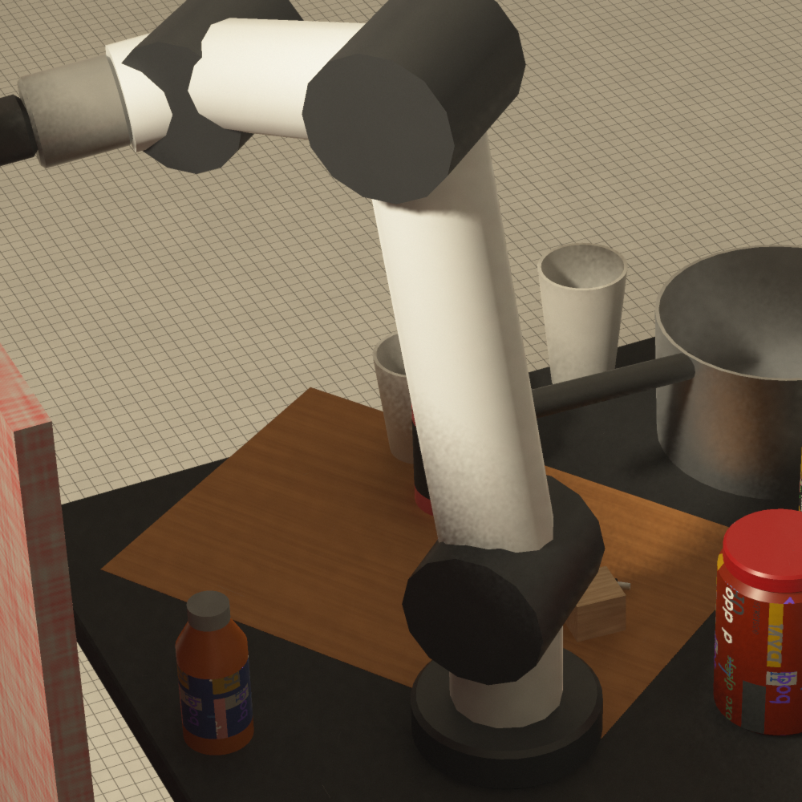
Query: What depth does the camera see the cup at (581, 308) at? Answer in m.
Result: 2.58
Query: how far away is the block at (599, 609) from the camera in this shot
Answer in m.
Result: 2.36
Query: Tell me the distance from the viewpoint to the spot at (546, 412). Answer in m.
Result: 2.40
Query: Work out how far the bottle at (213, 678) is from the camera's viewpoint. Answer in m.
Result: 2.24
Query: Camera-to-spot at (27, 149) range? Answer in m.
Result: 2.26
Query: Give the depth of the spot at (254, 148) relative to the camera. Answer in m.
Result: 4.91
Query: Please compute the straight-line distance between the bottle at (213, 678) and the block at (599, 609). Answer in m.
Result: 0.31
Query: What's the depth of the spot at (418, 460) in this frame? Answer in m.
Result: 2.49
